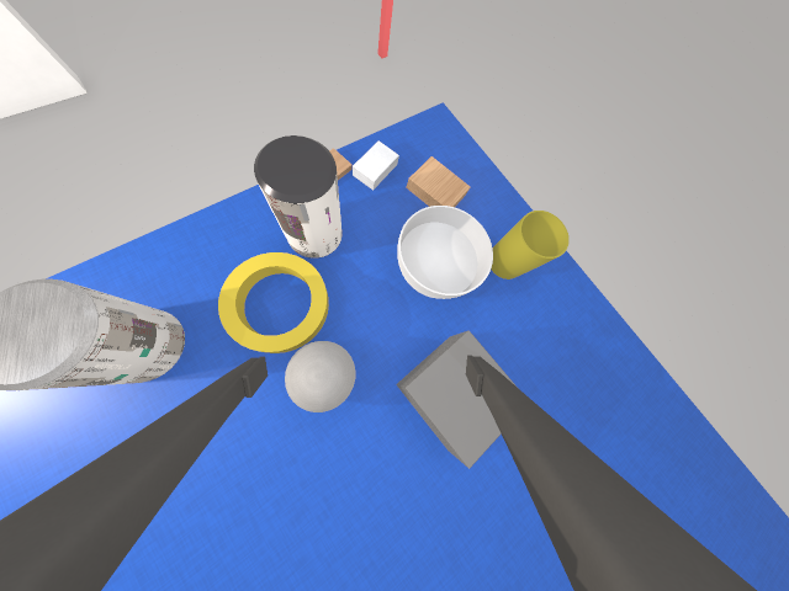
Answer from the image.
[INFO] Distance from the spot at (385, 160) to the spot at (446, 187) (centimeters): 8.9cm
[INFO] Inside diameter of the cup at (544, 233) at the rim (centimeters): 5.4cm
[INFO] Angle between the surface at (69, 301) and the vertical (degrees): 89 deg
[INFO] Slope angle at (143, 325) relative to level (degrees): 90 deg
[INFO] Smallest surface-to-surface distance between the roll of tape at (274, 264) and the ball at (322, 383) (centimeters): 0.8cm
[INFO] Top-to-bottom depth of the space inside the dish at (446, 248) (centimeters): 3.0cm
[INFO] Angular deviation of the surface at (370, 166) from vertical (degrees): 90 deg
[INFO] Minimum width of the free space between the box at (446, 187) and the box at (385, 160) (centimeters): 3.1cm
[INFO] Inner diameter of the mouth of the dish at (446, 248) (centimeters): 11.1cm
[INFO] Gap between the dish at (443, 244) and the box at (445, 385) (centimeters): 4.3cm
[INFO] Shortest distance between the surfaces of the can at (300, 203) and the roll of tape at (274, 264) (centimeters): 0.9cm
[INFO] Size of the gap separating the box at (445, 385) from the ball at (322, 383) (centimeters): 4.6cm
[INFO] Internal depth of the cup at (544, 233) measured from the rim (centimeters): 7.0cm
